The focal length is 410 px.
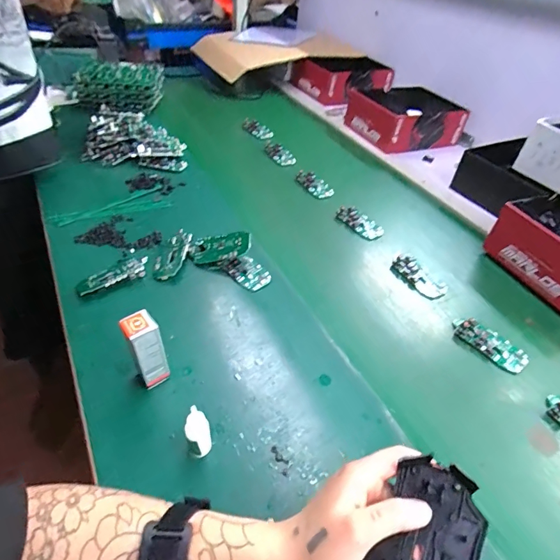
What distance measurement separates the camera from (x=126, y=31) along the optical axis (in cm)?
128.5

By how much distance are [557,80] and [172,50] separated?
1247 millimetres

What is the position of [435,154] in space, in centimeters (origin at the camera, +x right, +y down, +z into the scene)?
(37.8, -30.6, 99.1)

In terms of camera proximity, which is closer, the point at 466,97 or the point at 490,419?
the point at 490,419

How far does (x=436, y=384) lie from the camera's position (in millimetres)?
498

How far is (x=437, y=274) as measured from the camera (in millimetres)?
644

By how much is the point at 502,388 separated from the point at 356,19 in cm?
125.6

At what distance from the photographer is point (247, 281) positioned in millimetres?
585

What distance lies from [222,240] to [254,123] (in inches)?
20.17

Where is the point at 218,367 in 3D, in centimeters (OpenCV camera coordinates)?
(-7.2, 10.3, 48.2)

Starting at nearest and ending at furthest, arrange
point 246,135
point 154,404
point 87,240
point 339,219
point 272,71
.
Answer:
point 154,404
point 87,240
point 339,219
point 246,135
point 272,71

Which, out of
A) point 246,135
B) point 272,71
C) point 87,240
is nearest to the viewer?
point 87,240

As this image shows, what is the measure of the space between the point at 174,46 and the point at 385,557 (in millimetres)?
1644

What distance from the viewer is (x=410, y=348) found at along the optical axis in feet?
1.766

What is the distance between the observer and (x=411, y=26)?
1274 mm

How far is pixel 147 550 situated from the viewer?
295 millimetres

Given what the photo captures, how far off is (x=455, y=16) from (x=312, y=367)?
124.3 centimetres

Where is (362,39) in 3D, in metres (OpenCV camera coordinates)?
(0.274, -0.797, 1.347)

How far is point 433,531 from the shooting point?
0.293m

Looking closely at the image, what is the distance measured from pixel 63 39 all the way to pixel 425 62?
108.8 centimetres

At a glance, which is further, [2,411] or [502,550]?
[2,411]

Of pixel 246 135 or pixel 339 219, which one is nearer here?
pixel 339 219

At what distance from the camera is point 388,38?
132.7 centimetres
